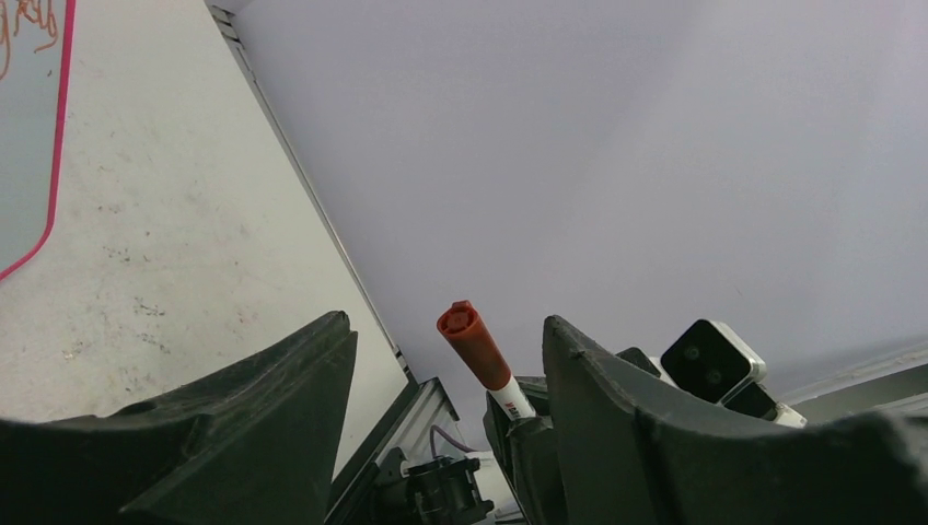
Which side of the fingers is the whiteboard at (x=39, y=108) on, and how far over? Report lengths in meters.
Estimate: 0.256 m left.
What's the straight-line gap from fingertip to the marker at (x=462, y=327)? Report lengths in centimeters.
The gap is 1.7 cm.
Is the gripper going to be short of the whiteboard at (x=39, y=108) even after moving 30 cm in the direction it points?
No.
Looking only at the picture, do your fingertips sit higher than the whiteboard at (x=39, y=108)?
No.
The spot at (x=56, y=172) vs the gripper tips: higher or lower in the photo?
In the photo, the spot at (x=56, y=172) appears higher than the gripper tips.
